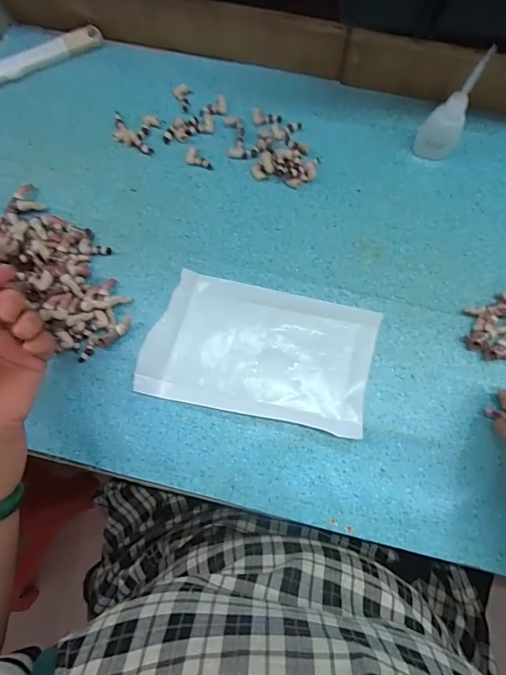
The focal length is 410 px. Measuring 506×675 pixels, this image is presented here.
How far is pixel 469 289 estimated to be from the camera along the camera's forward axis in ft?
1.24

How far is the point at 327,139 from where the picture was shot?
0.41 metres

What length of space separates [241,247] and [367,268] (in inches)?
4.75

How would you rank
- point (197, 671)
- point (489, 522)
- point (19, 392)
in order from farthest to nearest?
1. point (489, 522)
2. point (19, 392)
3. point (197, 671)

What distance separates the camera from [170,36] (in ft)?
1.41

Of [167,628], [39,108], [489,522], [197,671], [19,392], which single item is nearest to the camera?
[197,671]

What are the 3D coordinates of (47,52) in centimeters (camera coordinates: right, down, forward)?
(-20.7, -28.6, 43.4)

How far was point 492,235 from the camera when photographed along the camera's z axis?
388 millimetres

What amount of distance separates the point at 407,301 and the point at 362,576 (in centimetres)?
23.9

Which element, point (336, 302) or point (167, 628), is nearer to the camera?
point (167, 628)

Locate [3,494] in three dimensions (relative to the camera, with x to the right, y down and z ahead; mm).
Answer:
(-176, 111, 289)

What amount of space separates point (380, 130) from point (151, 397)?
342 mm

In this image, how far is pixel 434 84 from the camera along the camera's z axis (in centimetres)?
39.8

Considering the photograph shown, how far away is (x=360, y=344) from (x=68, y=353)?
26.4cm

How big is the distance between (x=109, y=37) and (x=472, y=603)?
2.305 feet

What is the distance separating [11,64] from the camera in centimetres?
43.6

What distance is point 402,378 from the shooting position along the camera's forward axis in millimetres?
367

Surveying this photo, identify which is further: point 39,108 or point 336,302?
point 39,108

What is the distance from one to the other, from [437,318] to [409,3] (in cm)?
23.6

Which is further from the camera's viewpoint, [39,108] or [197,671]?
[39,108]

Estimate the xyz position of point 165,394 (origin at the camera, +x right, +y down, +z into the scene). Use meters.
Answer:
(-0.078, 0.051, 0.370)

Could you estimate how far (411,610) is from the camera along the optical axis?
1.023 feet

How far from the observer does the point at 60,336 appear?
36.8cm
